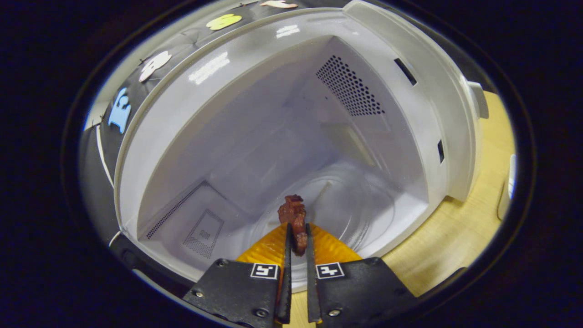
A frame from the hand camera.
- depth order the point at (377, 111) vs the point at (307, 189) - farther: point at (307, 189)
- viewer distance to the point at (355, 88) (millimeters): 84
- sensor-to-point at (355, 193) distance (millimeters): 207
